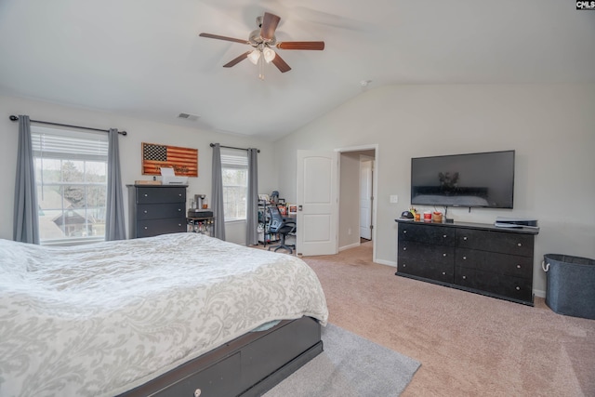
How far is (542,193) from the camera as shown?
10.4 feet

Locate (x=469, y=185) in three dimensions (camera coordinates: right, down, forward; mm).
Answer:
(2338, -176, 3512)

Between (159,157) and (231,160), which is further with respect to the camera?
(231,160)

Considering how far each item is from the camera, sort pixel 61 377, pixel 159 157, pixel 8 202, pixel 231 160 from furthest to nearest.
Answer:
pixel 231 160, pixel 159 157, pixel 8 202, pixel 61 377

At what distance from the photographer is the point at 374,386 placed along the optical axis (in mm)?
1728

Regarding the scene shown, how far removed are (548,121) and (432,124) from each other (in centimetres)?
129

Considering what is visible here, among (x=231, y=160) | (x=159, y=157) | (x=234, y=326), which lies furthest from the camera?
(x=231, y=160)

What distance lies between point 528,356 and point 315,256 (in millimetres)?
3315

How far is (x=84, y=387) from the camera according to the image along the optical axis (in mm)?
985

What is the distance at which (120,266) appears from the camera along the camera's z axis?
1850mm

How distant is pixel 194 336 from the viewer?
129 cm

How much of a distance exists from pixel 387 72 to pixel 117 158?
4.32 meters

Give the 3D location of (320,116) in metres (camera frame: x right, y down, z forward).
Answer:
(0.48, -1.72, 5.45)

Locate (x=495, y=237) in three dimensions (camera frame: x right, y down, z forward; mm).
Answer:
(2381, 471, 3121)

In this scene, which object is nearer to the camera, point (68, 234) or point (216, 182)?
point (68, 234)

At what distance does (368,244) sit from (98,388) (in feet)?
18.5

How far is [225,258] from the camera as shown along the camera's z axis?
80.4 inches

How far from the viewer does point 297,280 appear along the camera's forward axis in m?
1.87

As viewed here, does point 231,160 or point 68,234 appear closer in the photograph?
point 68,234

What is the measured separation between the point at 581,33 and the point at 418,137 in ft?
6.78

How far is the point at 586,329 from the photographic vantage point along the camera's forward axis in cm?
242

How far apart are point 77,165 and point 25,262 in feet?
9.00

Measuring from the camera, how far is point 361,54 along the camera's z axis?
3262mm
